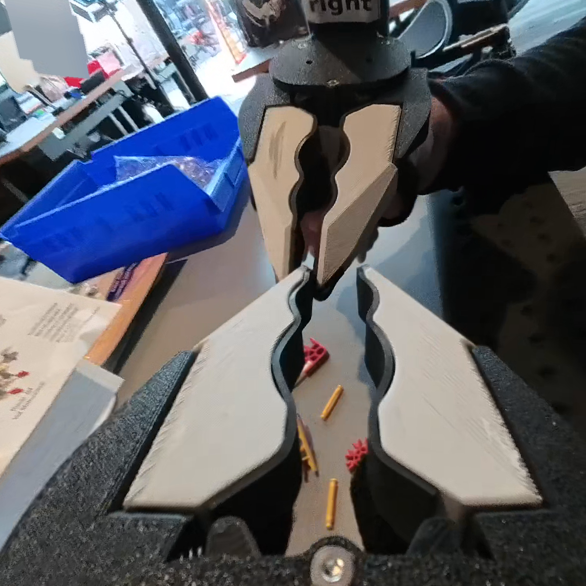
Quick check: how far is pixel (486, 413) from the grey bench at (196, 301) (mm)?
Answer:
390
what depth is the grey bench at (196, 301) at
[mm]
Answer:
438
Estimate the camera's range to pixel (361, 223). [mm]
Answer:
155
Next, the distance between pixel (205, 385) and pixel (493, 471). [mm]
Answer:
59
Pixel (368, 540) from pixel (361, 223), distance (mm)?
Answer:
158
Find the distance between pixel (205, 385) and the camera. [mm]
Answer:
87
